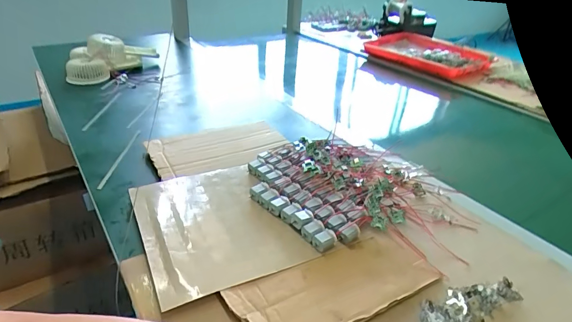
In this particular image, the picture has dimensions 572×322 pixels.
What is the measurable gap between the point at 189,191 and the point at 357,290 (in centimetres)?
25.3

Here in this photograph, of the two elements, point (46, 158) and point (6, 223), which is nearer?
point (6, 223)

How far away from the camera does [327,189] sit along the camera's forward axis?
48.7cm

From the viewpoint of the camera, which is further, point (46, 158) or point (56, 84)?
point (46, 158)

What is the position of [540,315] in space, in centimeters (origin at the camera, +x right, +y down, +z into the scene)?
(24.7, 15.0, 36.6)

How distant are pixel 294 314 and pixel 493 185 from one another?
800mm

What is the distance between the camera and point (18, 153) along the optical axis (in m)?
1.086

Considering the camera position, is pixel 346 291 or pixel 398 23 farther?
pixel 398 23

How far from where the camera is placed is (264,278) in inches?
15.12

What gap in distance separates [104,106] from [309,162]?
19.85 inches

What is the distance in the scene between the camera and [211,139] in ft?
1.972

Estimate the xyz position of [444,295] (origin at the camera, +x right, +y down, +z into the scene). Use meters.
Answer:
(0.159, 0.135, 0.380)

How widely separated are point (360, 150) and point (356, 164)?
8.6cm

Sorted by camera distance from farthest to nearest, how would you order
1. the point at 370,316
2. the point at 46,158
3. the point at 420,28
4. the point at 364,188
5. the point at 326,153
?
the point at 420,28 > the point at 46,158 > the point at 326,153 > the point at 364,188 > the point at 370,316

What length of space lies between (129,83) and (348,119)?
3.261ft

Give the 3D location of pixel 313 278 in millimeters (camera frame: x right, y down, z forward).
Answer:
(29, 121, 389)

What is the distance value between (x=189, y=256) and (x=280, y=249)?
9.9cm

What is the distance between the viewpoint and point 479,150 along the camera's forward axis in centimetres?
95.8

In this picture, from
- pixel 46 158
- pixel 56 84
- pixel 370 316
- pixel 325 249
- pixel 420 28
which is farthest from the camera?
pixel 420 28

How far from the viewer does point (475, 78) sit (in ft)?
3.136

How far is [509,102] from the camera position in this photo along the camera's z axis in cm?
84.7

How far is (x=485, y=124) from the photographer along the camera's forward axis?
3.056 feet

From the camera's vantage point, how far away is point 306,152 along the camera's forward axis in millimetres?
560
